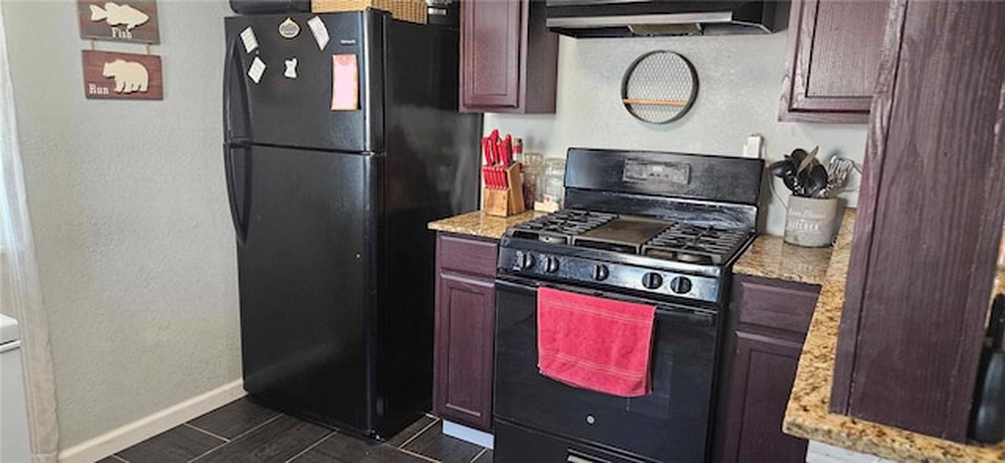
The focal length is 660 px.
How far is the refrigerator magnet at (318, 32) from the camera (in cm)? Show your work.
Edge pixels: (311, 18), (325, 47)
Real span: about 11.8 cm
Apparent span = sqrt((325 - 311)^2 + (47 - 18)^2) = 32 px
Distance from the camera = focal length * real span / apparent span = 660 * 11.8 / 32 = 243.4 cm
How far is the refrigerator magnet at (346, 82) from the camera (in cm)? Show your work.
Edge pixels: (346, 54), (344, 110)
Real span: about 20.5 cm
Apparent span = sqrt((346 - 344)^2 + (110 - 54)^2) = 56 px
Distance from the camera = focal length * real span / apparent span = 660 * 20.5 / 56 = 241.6 cm
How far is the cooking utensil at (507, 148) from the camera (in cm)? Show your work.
Edge pixels: (506, 134), (507, 166)
Real span: about 13.1 cm
Apparent span = sqrt((507 - 506)^2 + (166 - 134)^2) = 32 px
Distance from the camera = focal length * real span / apparent span = 660 * 13.1 / 32 = 270.2 cm
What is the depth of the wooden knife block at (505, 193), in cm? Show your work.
Edge pixels: (500, 166), (500, 216)
Real span: about 20.6 cm
Apparent span = 216 - 166 = 50 px
Distance from the camera = focal length * real span / apparent span = 660 * 20.6 / 50 = 271.9 cm
